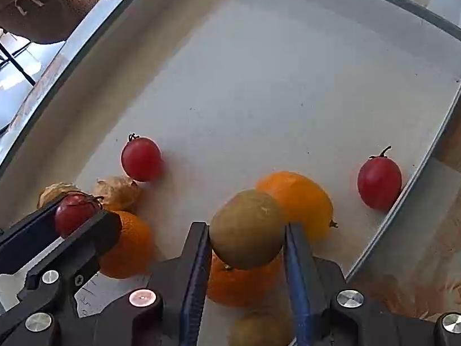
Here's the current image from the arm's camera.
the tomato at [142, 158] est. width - 2.5 centimetres
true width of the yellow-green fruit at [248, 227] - 2.6 centimetres
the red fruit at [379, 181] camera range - 14.6 centimetres
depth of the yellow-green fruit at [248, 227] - 10.7 centimetres
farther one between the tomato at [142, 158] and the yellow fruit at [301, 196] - the tomato
